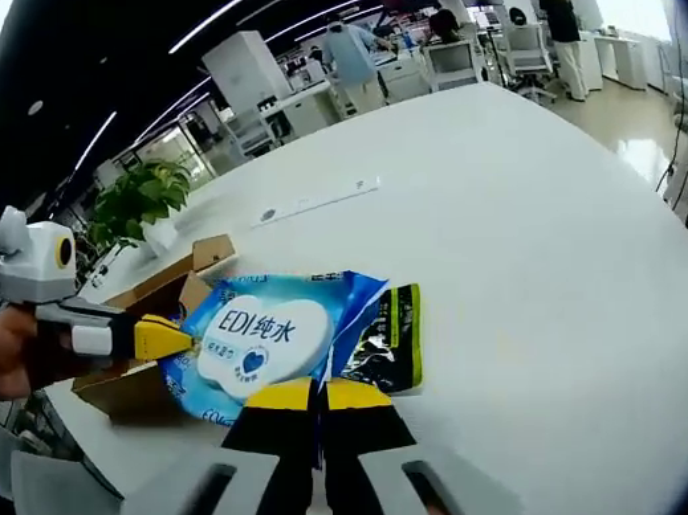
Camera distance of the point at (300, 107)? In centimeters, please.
277.3 cm
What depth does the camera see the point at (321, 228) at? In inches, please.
18.0 in
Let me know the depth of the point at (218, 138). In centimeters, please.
489.6 cm
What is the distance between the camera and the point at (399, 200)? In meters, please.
0.429 m
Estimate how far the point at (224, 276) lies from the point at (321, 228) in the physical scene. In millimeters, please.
198 mm
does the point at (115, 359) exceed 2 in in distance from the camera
yep
